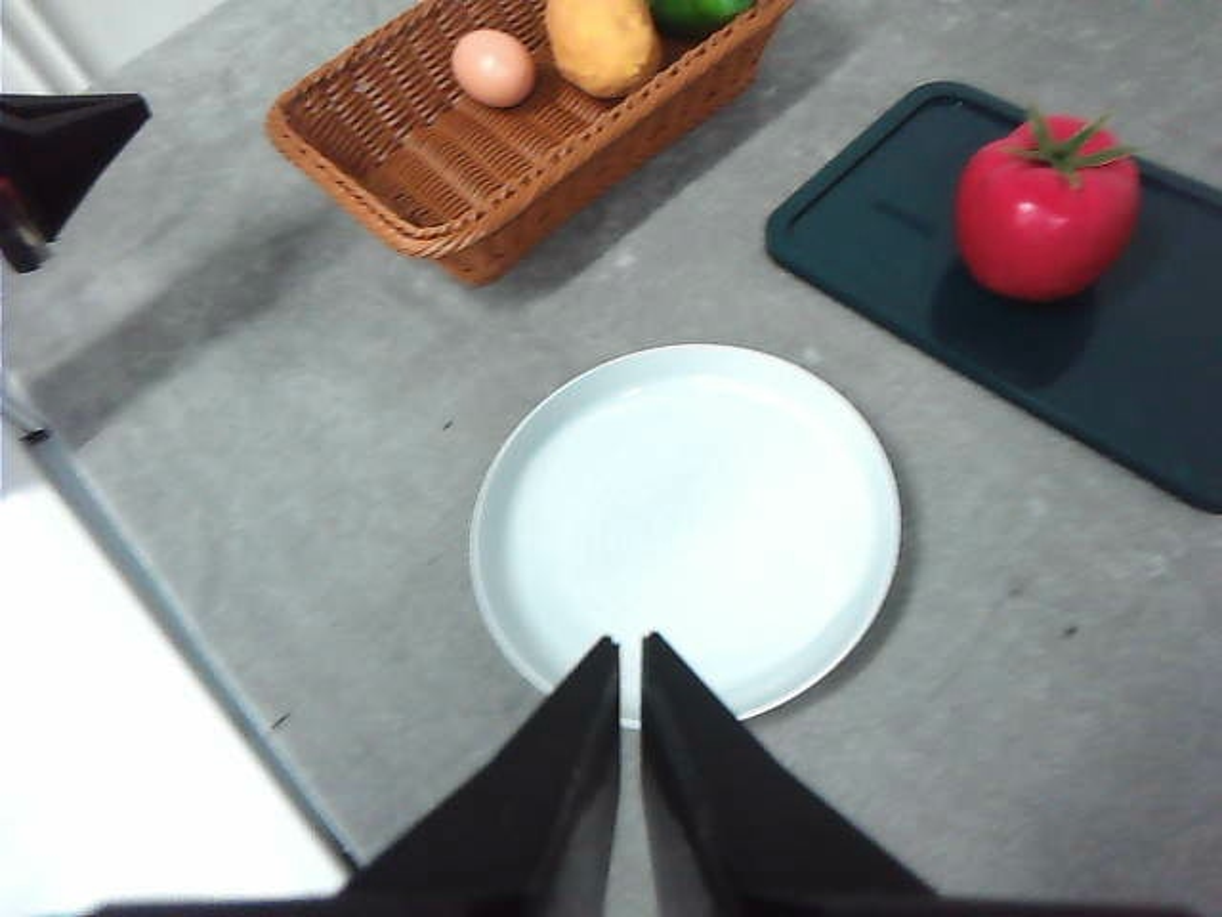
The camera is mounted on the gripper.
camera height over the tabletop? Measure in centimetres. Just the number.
35.1
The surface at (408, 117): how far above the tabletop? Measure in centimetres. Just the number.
1.7
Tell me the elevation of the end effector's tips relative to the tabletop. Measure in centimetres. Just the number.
23.2
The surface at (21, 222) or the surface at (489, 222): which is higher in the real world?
surface at (21, 222)
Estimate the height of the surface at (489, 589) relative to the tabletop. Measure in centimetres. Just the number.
1.5
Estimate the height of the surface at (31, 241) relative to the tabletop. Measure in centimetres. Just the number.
10.4
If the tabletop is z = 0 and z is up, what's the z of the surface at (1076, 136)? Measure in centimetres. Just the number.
7.2
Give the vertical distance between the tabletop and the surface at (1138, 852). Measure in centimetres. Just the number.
0.0
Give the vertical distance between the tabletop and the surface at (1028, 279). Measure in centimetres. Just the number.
3.9
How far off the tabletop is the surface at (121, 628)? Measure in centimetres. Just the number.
0.0
